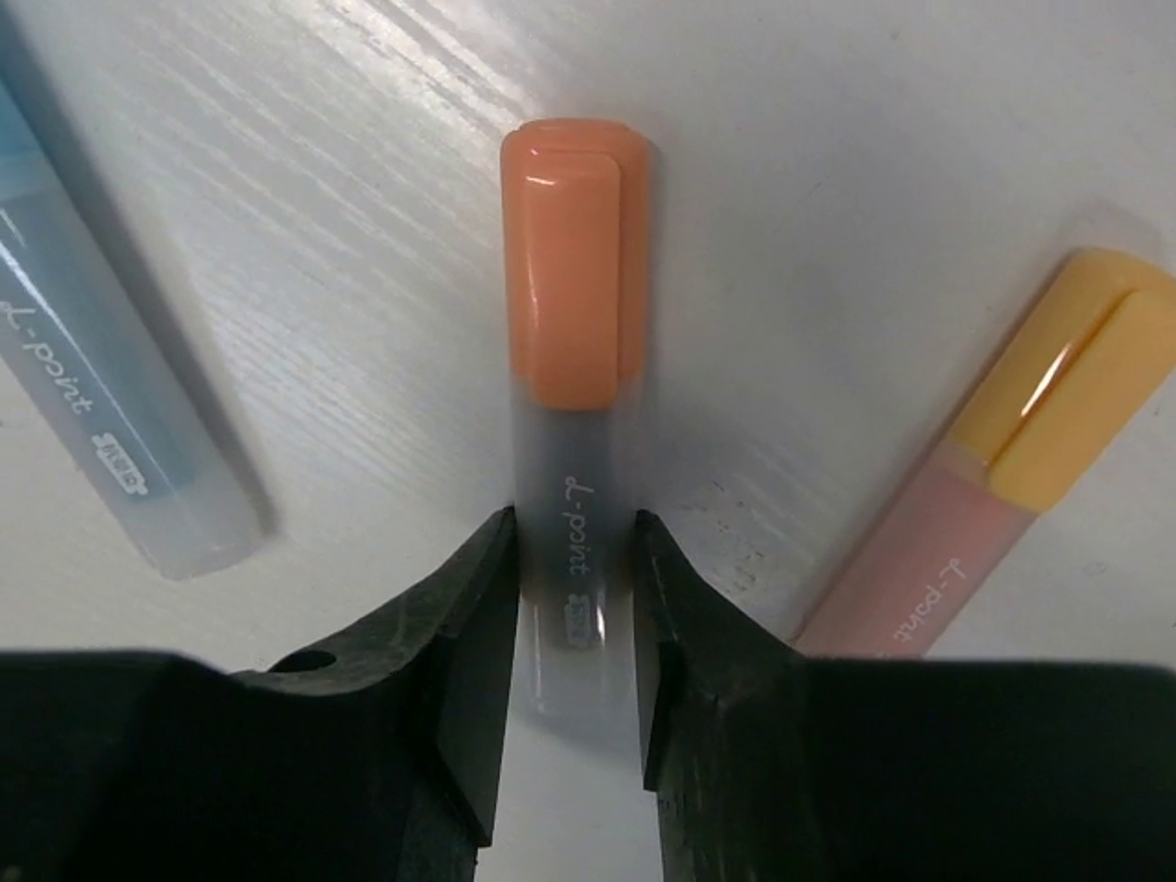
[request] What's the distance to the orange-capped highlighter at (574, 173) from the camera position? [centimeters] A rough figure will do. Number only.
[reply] 10
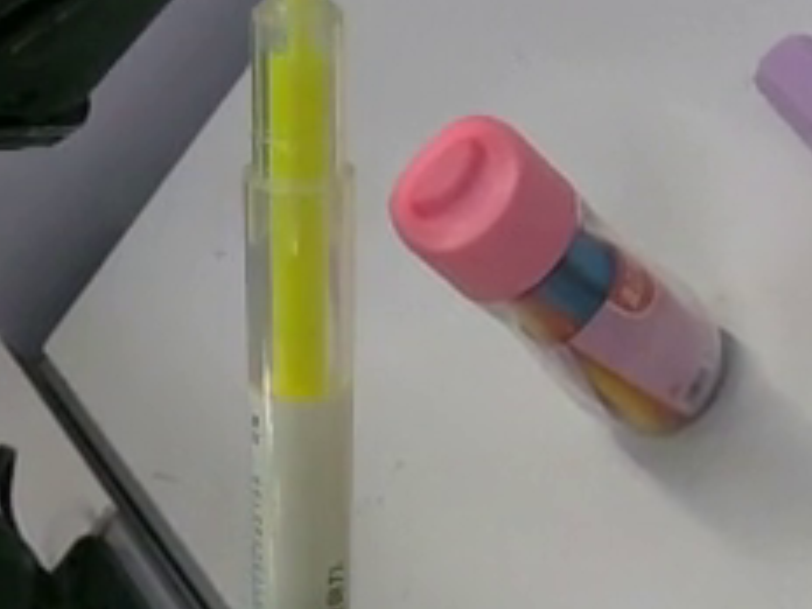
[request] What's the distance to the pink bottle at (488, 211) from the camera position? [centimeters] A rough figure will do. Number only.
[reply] 35
